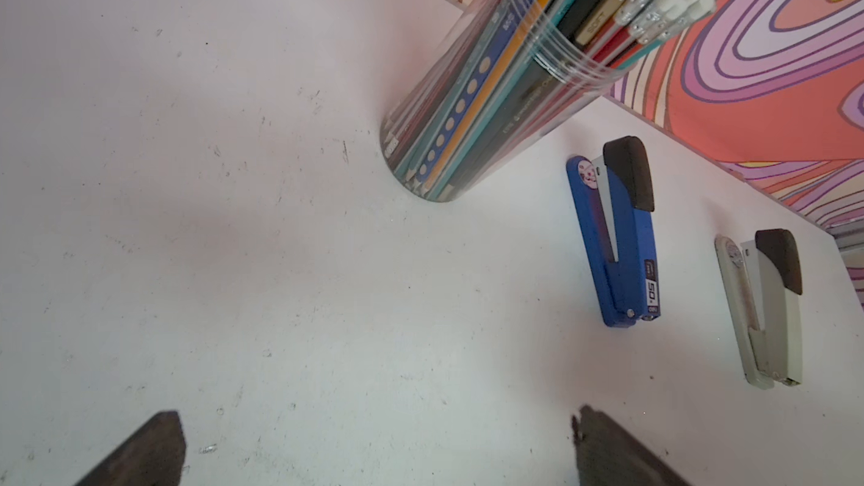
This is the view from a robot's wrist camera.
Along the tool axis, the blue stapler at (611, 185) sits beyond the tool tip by 26.2 centimetres.
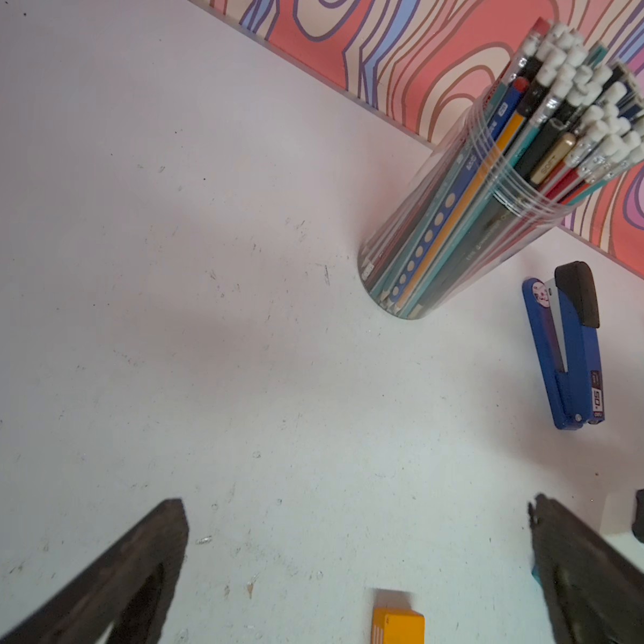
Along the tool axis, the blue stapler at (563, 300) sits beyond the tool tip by 26.1 centimetres.
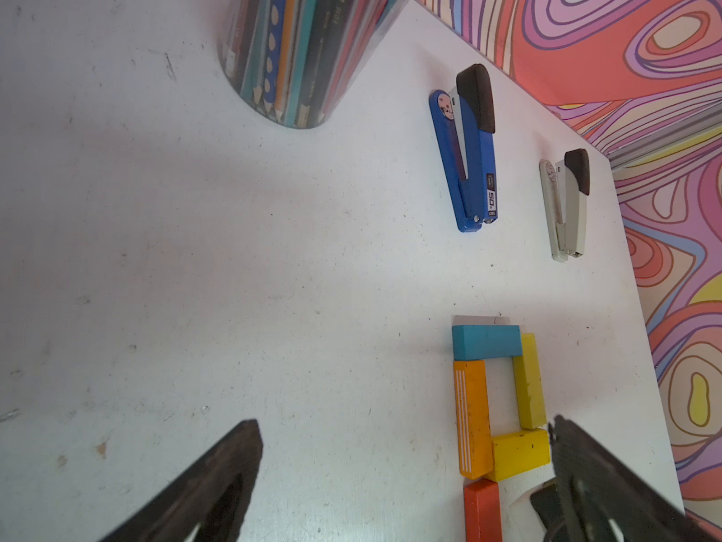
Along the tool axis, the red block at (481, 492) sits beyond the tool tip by 8.3 centimetres.
